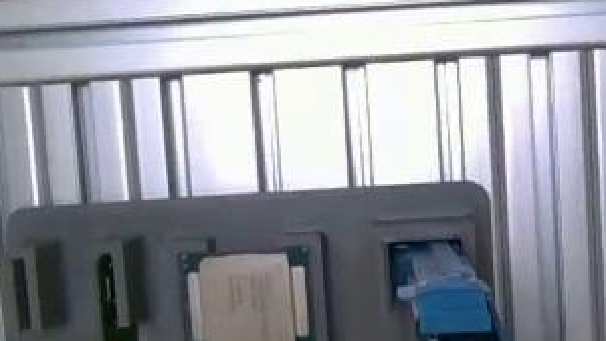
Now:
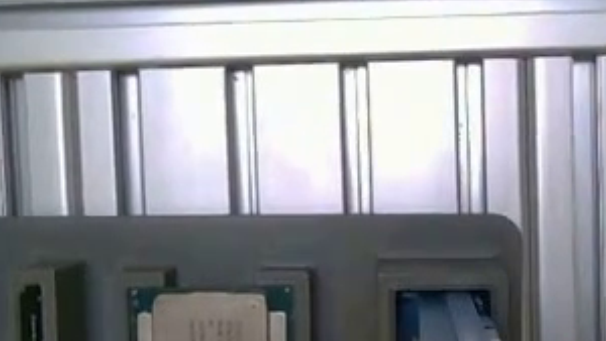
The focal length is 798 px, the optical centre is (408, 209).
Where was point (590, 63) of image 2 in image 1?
[547, 58]
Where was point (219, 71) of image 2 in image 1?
[245, 74]
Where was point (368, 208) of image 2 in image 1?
[369, 180]
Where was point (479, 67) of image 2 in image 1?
[455, 64]
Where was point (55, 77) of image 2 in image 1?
[114, 84]
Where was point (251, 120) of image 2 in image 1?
[272, 112]
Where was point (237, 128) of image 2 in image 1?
[261, 120]
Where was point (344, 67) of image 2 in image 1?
[346, 68]
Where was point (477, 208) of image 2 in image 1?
[458, 179]
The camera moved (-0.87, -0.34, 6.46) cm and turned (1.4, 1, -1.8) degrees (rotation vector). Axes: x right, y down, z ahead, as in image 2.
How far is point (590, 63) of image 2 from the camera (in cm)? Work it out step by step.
Same point in image 1: (547, 58)
Lens distortion: small
Without the rotation = (547, 58) rotated by (-1.4, -1, 1.8) degrees = (536, 83)
Shift in x = 536 - 590 = -54 px
Pixels from centre = 536 - 408 = 128 px
Depth = (focal length * move right - pixels from centre * move ahead) / shift = (798 * (-0.87) - 128 * 6.46) / (-54) = (-694.26 - 826.88) / (-54) = -1521.14 / (-54) = 28.2 cm
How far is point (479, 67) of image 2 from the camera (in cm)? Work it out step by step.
Same point in image 1: (455, 64)
Lens distortion: small
Without the rotation = (455, 64) rotated by (-1.4, -1, 1.8) degrees = (445, 85)
Shift in x = 445 - 479 = -34 px
Pixels from centre = 445 - 408 = 37 px
Depth = (focal length * move right - pixels from centre * move ahead) / shift = (798 * (-0.87) - 37 * 6.46) / (-34) = (-694.26 - 239.02) / (-34) = -933.28 / (-34) = 27.4 cm
